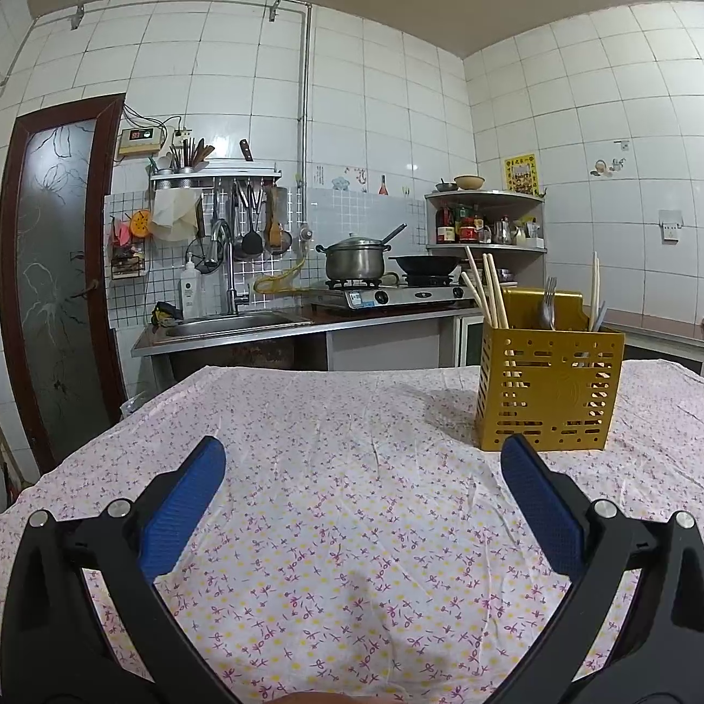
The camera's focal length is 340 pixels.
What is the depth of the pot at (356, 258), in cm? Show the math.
Physical size ≈ 17.8 cm
Edge pixels: (360, 237), (371, 279)
Apparent size = √((371 − 360)² + (279 − 237)²) = 43 px
Depth = focal length × physical size ÷ apparent size = 340 × 17.8 ÷ 43 = 140.7 cm
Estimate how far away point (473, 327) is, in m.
1.449
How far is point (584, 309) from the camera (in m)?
0.338
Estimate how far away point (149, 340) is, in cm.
90.2
